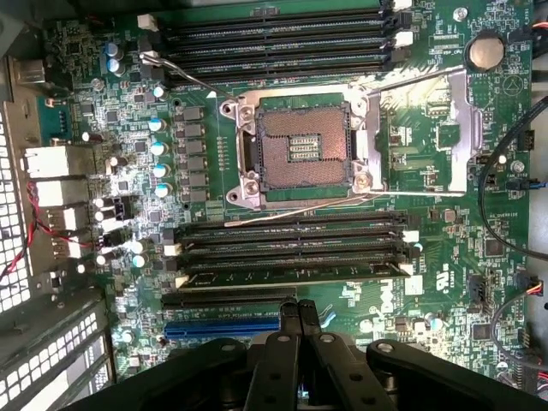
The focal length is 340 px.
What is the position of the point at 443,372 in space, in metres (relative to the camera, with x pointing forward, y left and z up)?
(0.087, -0.044, -0.043)

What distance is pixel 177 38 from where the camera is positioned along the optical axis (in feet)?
0.68

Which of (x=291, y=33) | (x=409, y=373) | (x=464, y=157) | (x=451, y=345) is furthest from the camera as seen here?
(x=451, y=345)

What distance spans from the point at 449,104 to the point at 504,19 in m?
0.06

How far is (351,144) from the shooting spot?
21.1cm

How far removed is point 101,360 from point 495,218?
0.28 meters

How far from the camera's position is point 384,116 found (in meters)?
0.21

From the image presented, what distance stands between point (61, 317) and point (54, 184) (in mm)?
77

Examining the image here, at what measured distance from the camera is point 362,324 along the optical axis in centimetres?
22.7

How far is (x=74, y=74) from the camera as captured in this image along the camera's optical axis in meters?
0.21

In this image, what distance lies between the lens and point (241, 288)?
0.21 meters

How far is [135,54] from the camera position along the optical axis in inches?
8.32

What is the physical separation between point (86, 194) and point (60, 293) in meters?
0.07

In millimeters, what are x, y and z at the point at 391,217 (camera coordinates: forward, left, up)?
(212, -74, -5)

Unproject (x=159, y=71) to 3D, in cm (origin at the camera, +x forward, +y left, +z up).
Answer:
(19.4, 6.6, 8.0)

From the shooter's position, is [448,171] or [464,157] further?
[448,171]

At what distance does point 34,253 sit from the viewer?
195 millimetres

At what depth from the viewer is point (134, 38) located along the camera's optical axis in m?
0.21

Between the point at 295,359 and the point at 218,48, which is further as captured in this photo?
the point at 218,48

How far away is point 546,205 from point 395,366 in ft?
0.61

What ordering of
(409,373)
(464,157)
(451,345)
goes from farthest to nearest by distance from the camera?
(451,345) → (464,157) → (409,373)

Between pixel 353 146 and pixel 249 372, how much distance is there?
154 millimetres

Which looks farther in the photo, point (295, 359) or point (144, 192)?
point (144, 192)
